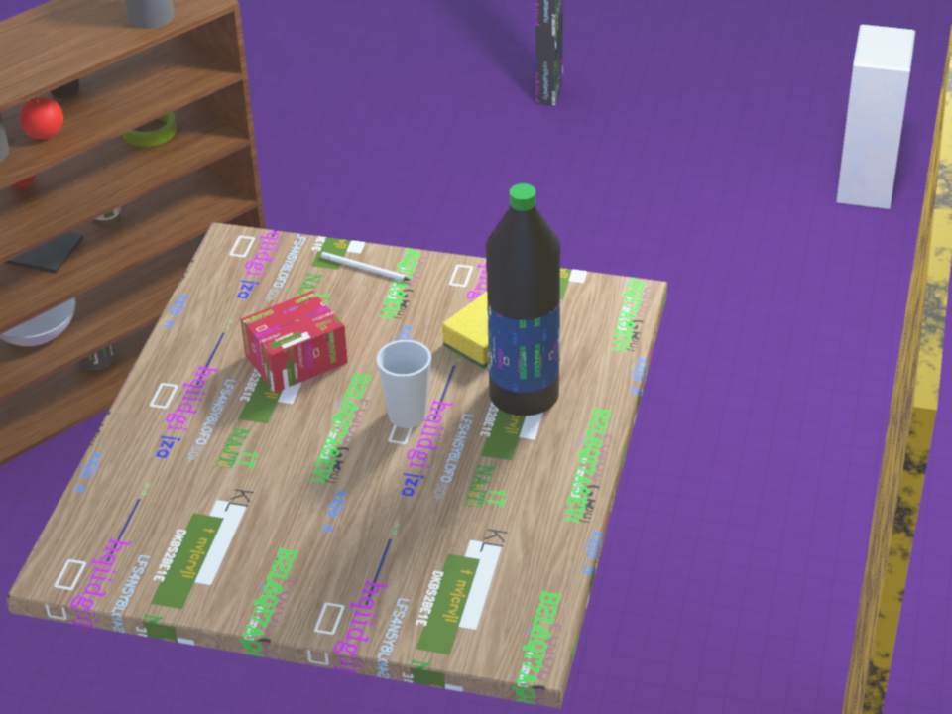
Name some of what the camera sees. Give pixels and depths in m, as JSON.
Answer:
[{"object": "pen", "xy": [365, 267], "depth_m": 2.642}, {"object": "box", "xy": [294, 341], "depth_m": 2.443}]

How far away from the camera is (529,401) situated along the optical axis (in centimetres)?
240.9

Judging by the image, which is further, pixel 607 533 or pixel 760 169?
pixel 760 169

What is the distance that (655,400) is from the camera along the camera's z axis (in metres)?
3.632

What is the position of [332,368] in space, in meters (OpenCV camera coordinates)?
(-0.182, 0.014, 2.497)

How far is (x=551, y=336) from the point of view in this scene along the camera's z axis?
7.742ft

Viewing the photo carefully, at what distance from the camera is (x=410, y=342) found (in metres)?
2.391

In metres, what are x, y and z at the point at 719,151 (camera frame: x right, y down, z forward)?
(0.521, -0.441, 4.215)

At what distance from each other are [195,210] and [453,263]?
1.086 metres

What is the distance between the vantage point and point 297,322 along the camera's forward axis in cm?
247.0

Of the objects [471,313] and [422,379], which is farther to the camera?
[471,313]

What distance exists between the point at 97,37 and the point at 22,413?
75.1cm

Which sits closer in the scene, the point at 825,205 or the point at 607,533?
the point at 607,533

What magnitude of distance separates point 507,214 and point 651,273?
166.9 centimetres

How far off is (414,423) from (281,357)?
186 millimetres

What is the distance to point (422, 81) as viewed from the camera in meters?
4.440

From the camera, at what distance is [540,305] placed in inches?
91.13

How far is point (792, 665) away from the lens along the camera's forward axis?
3.155 metres
